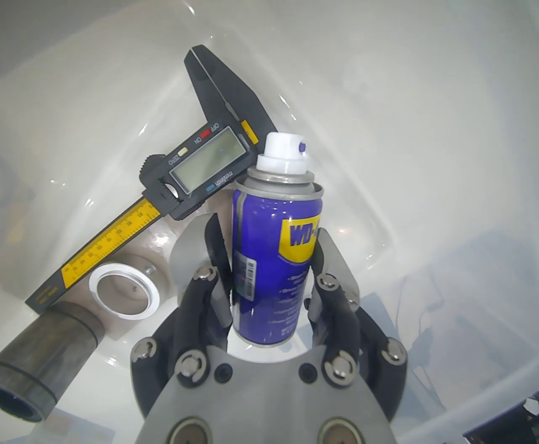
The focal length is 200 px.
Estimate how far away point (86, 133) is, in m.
0.111
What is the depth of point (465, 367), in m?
0.227
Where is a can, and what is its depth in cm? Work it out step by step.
Position in the image: (273, 261)
Edges: (233, 254), (309, 260)
Apparent size = sqrt((309 - 233)^2 + (260 - 254)^2) = 76 px
Physical size: about 4.1 cm
Distance from the camera = focal length * physical size / apparent size = 200 * 4.1 / 76 = 10.8 cm
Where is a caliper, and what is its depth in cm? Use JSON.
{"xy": [181, 177], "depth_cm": 10.6}
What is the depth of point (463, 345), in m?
0.205
